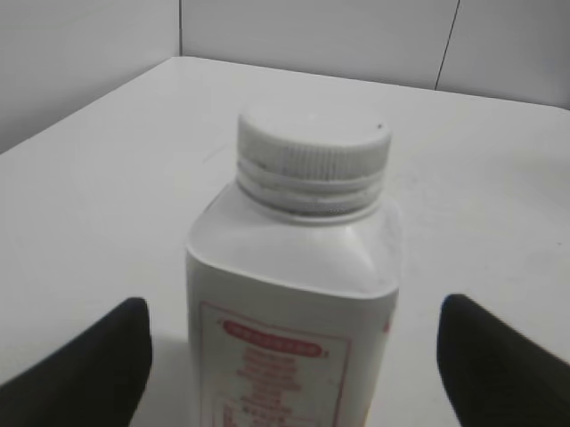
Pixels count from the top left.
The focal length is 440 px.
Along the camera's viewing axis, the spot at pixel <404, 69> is 657 millimeters out.
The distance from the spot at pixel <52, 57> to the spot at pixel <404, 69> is 468 millimeters.
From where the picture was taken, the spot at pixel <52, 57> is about 422 millimeters away.
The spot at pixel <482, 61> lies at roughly 634 millimeters from the camera.
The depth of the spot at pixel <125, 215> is 307 millimeters.
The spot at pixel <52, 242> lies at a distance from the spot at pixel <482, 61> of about 601 millimeters.
